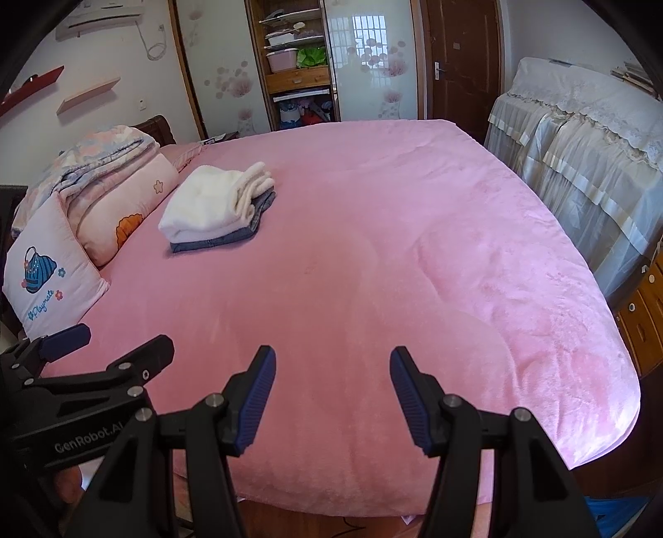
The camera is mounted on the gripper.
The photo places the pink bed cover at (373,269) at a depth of 0.46 metres.
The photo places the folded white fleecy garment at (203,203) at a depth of 0.59 metres.
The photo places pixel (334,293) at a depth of 0.44 metres.
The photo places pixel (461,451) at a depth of 0.05 metres.
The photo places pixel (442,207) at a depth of 0.58 metres.
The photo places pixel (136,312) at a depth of 0.48 metres.
